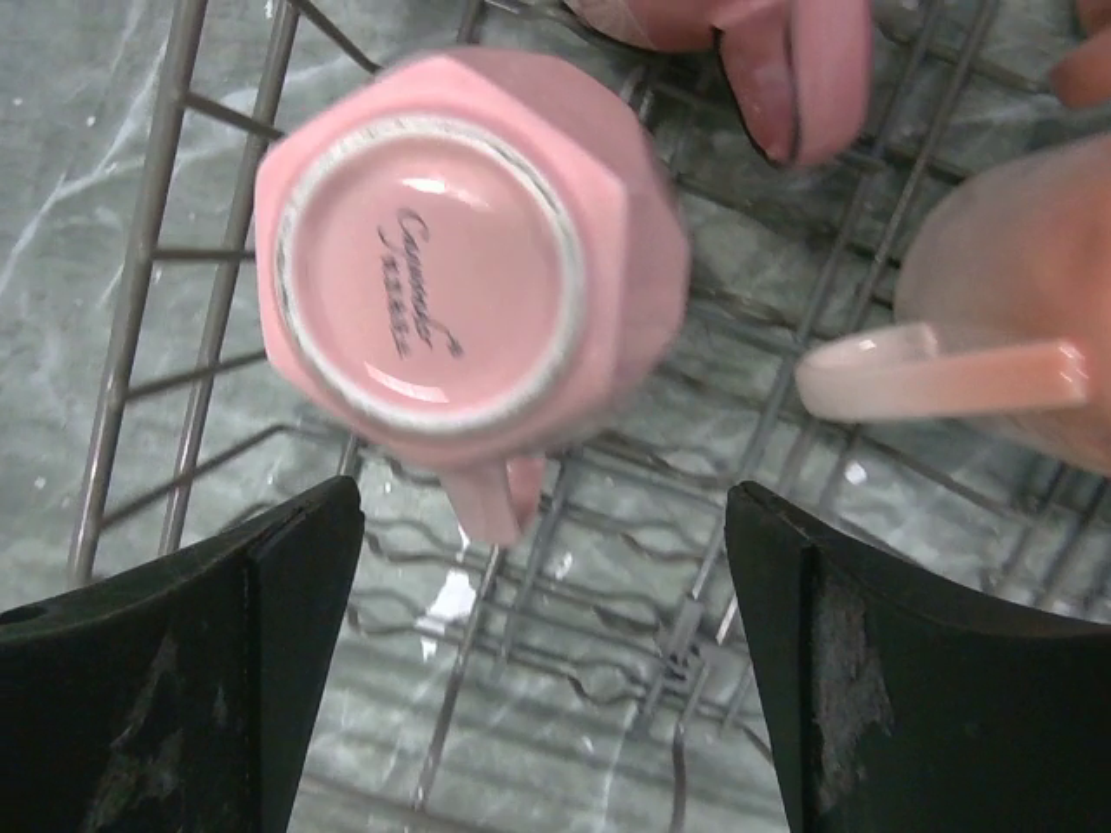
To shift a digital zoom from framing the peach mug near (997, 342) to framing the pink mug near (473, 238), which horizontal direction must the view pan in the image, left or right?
left

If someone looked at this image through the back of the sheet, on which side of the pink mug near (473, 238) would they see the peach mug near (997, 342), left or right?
left

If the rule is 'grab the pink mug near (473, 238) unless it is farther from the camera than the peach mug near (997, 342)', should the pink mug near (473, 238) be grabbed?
yes

